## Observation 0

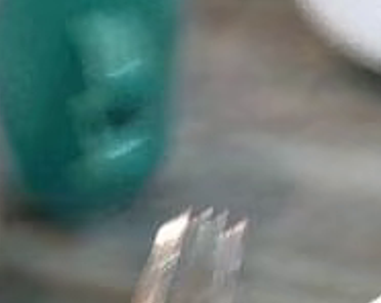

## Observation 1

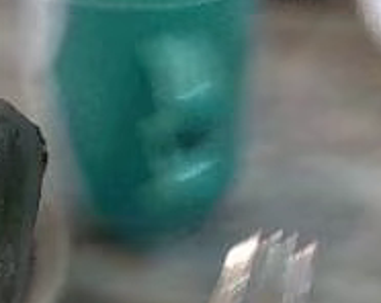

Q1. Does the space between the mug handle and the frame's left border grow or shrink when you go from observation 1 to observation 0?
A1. shrink

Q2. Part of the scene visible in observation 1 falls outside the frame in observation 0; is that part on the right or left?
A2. left

